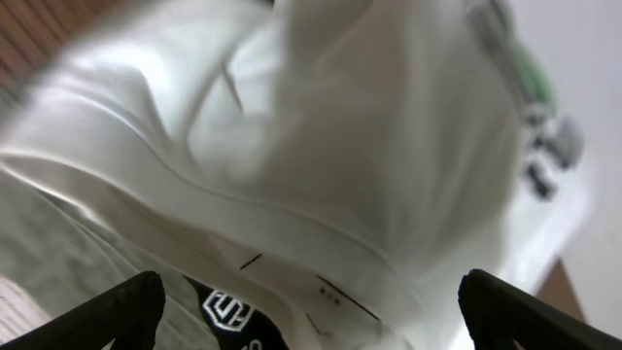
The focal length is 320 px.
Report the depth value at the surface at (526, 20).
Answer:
Roughly 25.0 cm.
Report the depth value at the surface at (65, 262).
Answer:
Roughly 15.4 cm.
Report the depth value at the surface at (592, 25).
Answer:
Roughly 22.1 cm.
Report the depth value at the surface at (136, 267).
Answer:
Roughly 16.2 cm.
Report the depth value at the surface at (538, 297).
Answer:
Roughly 36.3 cm.
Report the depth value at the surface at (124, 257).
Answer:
Roughly 16.3 cm.
